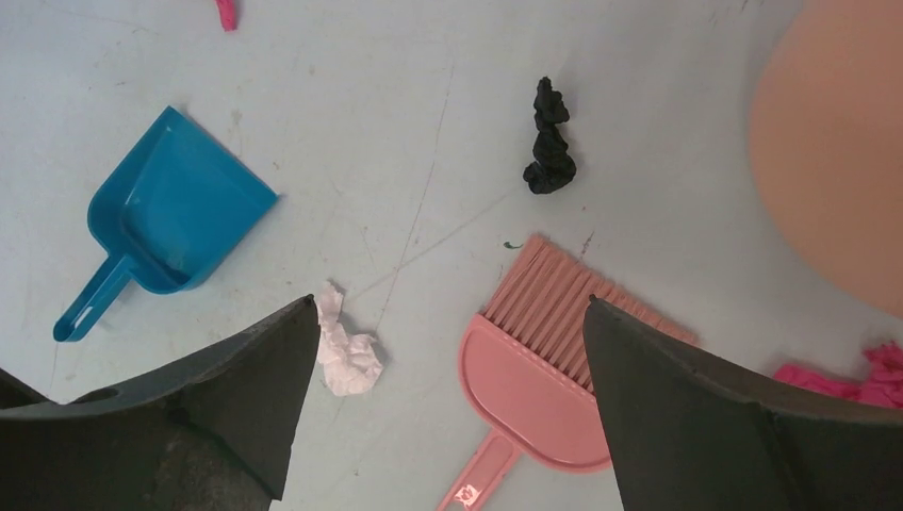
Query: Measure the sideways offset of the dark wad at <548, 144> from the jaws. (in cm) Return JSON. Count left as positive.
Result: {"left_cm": -6.1}
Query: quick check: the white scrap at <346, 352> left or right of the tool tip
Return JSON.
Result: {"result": "left"}
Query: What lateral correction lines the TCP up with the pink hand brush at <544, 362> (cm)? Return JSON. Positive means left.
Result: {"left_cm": -5.7}
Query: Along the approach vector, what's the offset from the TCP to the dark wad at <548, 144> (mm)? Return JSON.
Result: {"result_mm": 156}
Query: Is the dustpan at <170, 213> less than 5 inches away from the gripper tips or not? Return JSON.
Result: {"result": false}
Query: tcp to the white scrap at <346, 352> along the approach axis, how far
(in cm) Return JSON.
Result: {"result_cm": 5.9}
